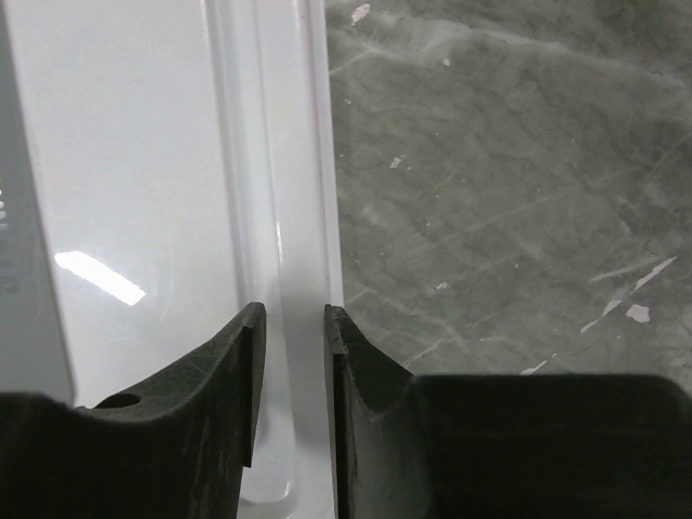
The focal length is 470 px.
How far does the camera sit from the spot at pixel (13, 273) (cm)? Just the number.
15
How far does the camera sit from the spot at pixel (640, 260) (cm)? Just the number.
17
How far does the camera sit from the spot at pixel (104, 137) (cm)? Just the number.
14
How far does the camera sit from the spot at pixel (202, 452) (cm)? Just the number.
7
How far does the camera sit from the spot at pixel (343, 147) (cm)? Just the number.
16
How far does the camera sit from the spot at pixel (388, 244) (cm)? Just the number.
17
